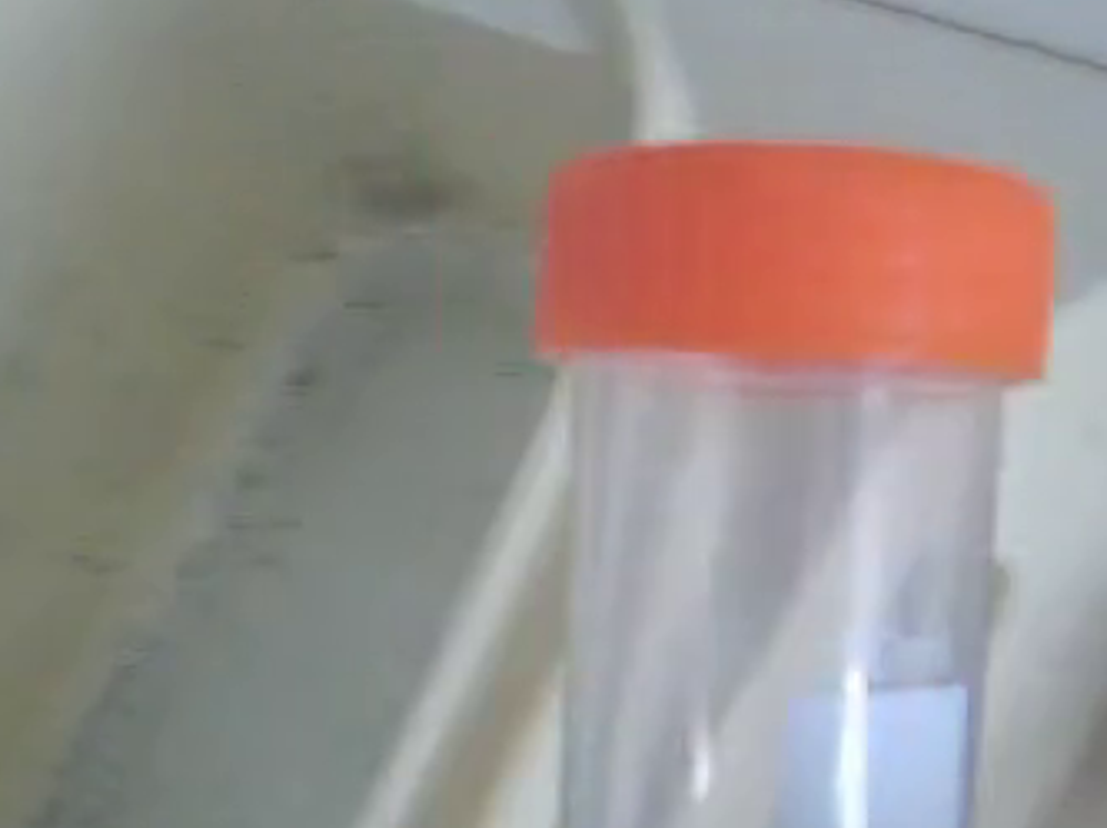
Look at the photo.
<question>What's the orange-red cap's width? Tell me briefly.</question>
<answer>Something like 0.012 metres.</answer>
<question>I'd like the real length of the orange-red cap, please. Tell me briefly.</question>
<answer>Around 0.030 metres long.</answer>
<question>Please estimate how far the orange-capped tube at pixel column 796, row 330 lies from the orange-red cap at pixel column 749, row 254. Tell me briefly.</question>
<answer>Straight line: 0.005 metres.</answer>
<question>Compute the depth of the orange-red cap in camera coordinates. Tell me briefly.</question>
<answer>About 0.088 metres from the camera.</answer>
